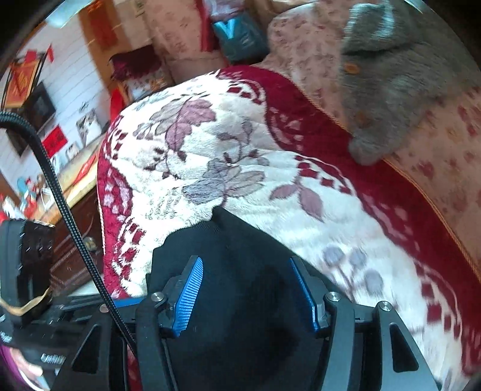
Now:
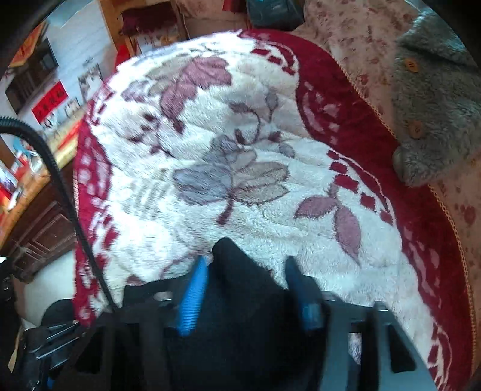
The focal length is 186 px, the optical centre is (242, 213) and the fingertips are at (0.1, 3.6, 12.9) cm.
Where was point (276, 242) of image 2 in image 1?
[258, 215]
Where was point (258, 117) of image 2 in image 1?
[239, 141]
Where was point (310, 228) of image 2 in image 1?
[281, 204]
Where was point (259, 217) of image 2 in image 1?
[245, 203]
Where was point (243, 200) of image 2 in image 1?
[233, 195]
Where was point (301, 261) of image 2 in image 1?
[276, 224]
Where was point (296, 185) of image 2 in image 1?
[270, 181]
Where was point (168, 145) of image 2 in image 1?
[175, 170]
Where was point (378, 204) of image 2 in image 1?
[337, 183]
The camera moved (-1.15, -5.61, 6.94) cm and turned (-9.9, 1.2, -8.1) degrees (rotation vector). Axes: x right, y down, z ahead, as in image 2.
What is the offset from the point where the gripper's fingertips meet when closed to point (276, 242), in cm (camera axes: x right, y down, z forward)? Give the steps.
In image 1: (258, 215)
Lens distortion: small
Without the rotation = (258, 215) rotated by (9.9, -1.2, 8.1) degrees = (256, 185)
Shift in y = 185 − 242 = -57 px
Pixels from centre = 185 − 213 = -28 px
Depth = (focal length × move down − pixels from centre × move ahead) / shift = (186 × (-5.61) − (-28) × 6.94) / (-57) = (-1043.46 − (-194.32)) / (-57) = -849.14 / (-57) = 14.9 cm
Right of the camera = (x − centre x) × depth / focal length = (276 − 242) × 14.9 / 186 = 2.7 cm
Down from the camera = (y − centre y) × depth / focal length = (242 − 213) × 14.9 / 186 = 2.3 cm
From the fingertips = (right, down, depth) − fingertips = (2.7, 2.3, 14.9) − (0.1, 3.6, 12.9) = (2.6, -1.3, 2.0) cm
Would closing now pinch that exact spot? no
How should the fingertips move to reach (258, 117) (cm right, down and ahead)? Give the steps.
In image 1: (239, 141)
Lens distortion: too large to triangulate
Depth by eye ≈ 23.4 cm
Right of the camera ≈ 2.2 cm
Down from the camera ≈ -13.4 cm
From the fingertips = (right, down, depth) − fingertips = (2.2, -13.4, 23.4) − (0.1, 3.6, 12.9) = (2.1, -17.0, 10.5) cm
Would closing now pinch that exact spot? no
